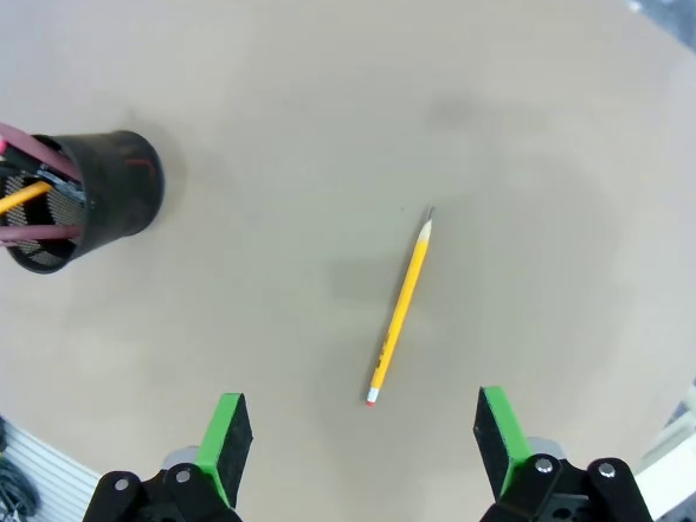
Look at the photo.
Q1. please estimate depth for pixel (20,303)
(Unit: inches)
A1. 13.0 in

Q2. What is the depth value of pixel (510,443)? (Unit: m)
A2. 0.102 m

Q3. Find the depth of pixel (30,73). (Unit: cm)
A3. 27.5 cm

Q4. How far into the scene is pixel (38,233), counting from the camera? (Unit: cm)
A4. 22.4 cm

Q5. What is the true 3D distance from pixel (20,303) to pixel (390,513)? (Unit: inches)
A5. 16.2 in

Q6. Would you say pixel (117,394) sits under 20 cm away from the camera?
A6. No

